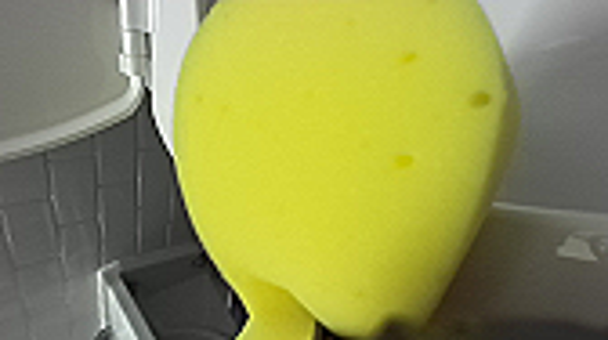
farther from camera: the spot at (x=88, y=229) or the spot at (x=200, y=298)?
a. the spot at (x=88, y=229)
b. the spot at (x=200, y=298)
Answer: b
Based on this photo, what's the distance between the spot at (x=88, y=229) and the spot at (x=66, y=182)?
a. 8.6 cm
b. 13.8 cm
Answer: b
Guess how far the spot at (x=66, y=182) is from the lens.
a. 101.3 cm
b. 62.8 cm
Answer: b
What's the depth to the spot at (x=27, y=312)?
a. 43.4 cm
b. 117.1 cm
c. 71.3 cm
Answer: c
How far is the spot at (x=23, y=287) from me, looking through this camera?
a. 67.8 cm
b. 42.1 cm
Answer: a
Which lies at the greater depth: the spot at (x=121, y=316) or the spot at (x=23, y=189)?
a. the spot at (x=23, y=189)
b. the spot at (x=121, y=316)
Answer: b
